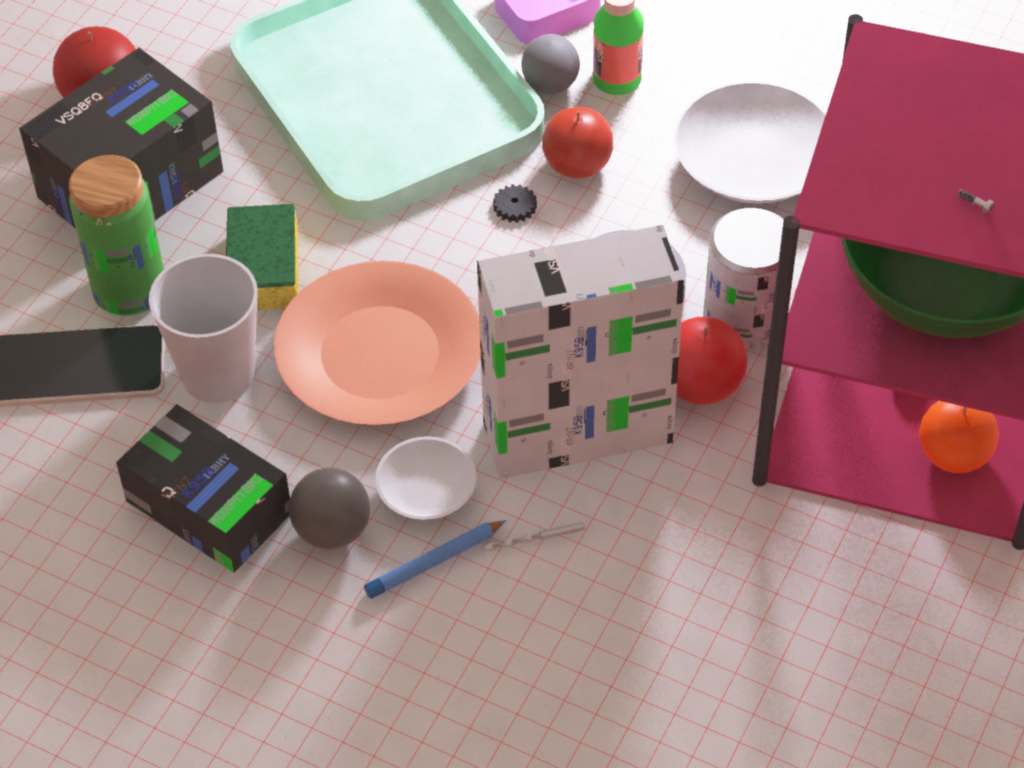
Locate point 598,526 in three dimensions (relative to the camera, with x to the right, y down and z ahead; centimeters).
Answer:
(7.2, 11.8, 190.9)

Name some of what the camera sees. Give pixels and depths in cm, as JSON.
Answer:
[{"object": "gear", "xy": [514, 203], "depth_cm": 211.6}, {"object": "sponge", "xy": [266, 250], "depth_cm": 204.9}]

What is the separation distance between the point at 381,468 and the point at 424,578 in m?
0.11

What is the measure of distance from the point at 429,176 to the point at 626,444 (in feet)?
1.12

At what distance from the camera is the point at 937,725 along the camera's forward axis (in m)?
1.79

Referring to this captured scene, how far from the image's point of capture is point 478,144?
2.17 meters

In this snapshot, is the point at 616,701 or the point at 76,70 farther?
the point at 76,70

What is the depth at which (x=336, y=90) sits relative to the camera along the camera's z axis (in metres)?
2.22

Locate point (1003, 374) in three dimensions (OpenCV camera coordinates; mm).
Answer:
(383, -7, 1790)

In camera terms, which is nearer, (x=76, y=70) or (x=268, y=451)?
(x=268, y=451)

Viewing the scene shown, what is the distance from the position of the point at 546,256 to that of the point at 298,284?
1.139 feet

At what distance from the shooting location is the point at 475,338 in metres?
2.01

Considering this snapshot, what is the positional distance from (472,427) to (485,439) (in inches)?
0.67

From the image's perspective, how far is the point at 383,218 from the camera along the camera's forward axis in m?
2.12

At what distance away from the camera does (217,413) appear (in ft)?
6.51

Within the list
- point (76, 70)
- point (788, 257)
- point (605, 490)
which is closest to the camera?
point (788, 257)

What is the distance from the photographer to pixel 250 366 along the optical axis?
1.98m

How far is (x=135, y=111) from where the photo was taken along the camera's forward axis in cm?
207.5
